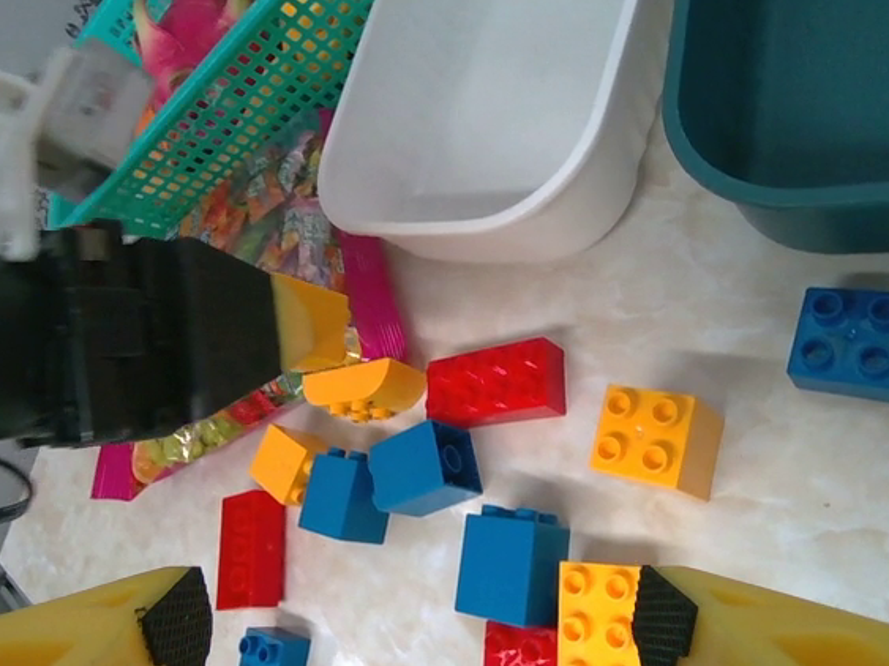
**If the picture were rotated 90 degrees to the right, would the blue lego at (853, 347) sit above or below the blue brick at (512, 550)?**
below

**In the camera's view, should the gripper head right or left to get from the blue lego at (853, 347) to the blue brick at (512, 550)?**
left

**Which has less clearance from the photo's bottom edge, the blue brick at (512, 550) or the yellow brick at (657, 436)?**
the blue brick

